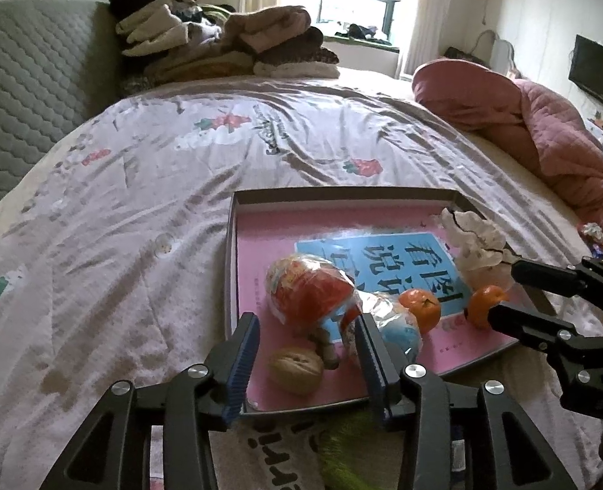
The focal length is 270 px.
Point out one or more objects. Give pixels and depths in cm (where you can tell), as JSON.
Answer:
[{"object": "green tuft", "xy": [337, 463], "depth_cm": 11.4}, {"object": "pink quilt", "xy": [554, 137]}, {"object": "shallow box lid", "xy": [231, 256], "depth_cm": 22.9}, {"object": "walnut", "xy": [296, 370], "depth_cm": 14.9}, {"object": "red wrapped ball", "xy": [309, 295], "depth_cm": 16.9}]

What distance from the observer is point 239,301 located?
0.704 ft

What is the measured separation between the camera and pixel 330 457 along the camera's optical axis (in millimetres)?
117

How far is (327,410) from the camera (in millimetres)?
134

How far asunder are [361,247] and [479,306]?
0.132 m

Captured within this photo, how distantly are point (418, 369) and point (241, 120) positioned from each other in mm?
541

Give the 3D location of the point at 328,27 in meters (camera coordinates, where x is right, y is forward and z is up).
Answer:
(0.277, 2.273, 2.429)

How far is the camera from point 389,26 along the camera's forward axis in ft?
8.043

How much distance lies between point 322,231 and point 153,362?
0.680 ft

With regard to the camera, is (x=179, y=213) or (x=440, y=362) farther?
(x=179, y=213)

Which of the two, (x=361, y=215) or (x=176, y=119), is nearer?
(x=361, y=215)

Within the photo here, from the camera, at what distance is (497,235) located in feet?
0.768

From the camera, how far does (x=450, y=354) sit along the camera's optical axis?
0.604ft

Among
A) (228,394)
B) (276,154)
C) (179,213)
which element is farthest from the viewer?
(276,154)

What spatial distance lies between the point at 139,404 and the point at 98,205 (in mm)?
335

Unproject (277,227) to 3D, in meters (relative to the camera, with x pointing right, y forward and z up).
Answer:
(-0.026, 0.287, 0.019)

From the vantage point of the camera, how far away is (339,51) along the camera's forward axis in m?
2.240

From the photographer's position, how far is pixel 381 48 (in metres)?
2.243
